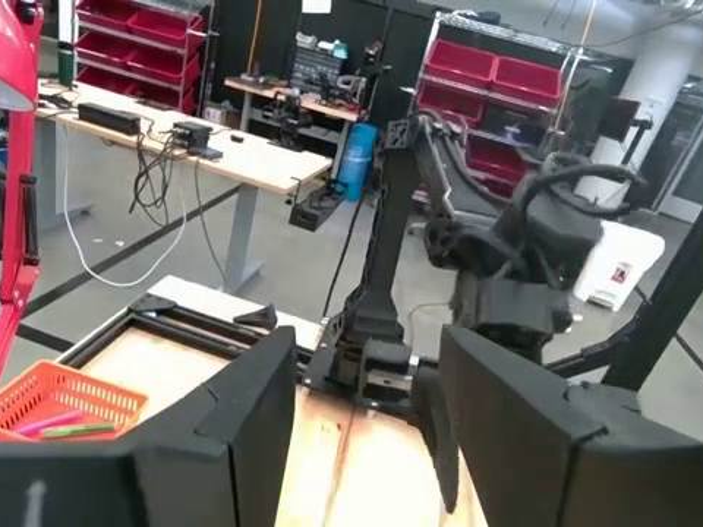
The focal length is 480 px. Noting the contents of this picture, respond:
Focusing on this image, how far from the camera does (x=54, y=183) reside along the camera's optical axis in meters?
2.60

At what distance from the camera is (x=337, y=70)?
4.82 metres

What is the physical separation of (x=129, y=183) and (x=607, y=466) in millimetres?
4003

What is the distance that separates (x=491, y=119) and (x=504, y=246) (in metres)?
4.63

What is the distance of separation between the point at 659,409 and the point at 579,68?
325.7 centimetres

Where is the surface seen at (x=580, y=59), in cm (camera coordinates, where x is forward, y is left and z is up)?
(454.6, -214.6, 192.1)

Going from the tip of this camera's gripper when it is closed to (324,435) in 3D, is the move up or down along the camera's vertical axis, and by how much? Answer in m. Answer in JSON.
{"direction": "down", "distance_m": 0.227}

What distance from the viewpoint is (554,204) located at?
0.36m

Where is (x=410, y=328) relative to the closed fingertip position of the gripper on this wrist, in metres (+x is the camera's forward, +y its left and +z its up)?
(2.801, -0.350, -0.378)

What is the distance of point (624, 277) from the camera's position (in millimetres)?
3808

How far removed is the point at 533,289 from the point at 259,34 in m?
5.30

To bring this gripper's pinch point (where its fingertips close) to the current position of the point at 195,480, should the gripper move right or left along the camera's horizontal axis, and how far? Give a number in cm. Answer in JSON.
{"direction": "left", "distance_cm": 2.0}

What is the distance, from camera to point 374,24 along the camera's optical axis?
4.77m

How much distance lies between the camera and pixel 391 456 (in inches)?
26.55

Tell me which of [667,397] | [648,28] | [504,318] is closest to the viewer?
[504,318]

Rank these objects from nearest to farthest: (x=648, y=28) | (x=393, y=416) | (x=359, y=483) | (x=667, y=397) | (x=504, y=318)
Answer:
1. (x=504, y=318)
2. (x=359, y=483)
3. (x=393, y=416)
4. (x=667, y=397)
5. (x=648, y=28)

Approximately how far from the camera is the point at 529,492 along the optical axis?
71 mm

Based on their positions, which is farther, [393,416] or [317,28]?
[317,28]

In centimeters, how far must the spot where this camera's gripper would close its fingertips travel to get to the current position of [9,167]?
42.6

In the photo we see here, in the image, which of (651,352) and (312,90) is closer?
(651,352)

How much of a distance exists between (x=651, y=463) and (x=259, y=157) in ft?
7.59

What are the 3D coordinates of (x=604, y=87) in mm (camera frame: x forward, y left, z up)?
(4541, -2359, 1654)

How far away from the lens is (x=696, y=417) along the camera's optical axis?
2797mm

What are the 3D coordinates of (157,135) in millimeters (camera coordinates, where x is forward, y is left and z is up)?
(2063, 865, 569)

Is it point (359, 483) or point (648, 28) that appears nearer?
point (359, 483)

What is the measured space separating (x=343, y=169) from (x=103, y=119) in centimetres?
294.7

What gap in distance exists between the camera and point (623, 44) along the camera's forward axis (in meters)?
4.52
